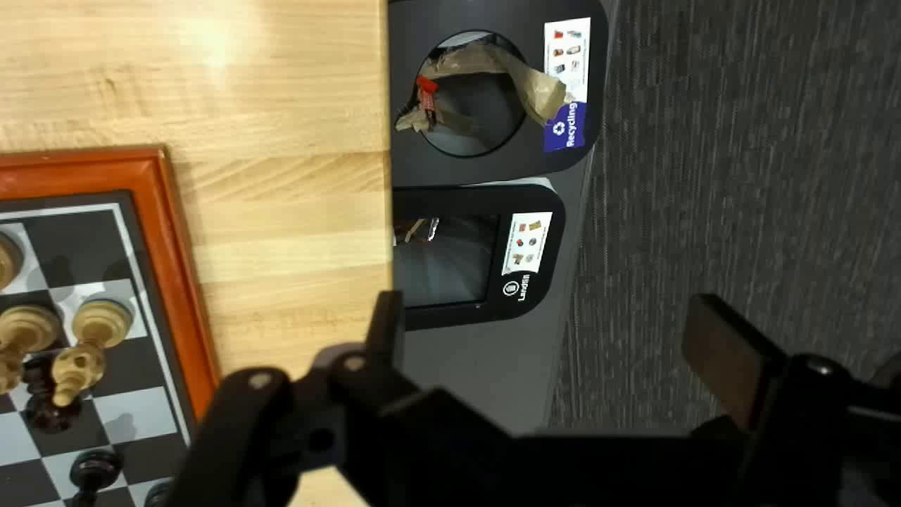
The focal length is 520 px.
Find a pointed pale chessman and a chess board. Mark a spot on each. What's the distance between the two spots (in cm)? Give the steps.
Pointed pale chessman: pixel (101, 322), depth ≈ 28.7 cm
Chess board: pixel (76, 234), depth ≈ 27.4 cm
Gap in the image plane ≈ 4.9 cm
Depth gap = 28.7 - 27.4 = 1.3 cm
Total distance = √(gap in the image plane² + depth gap²) = √(4.9² + 1.3²) = 5.1 cm
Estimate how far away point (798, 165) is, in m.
1.79
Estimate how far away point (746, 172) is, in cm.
175.1
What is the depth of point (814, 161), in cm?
180.7
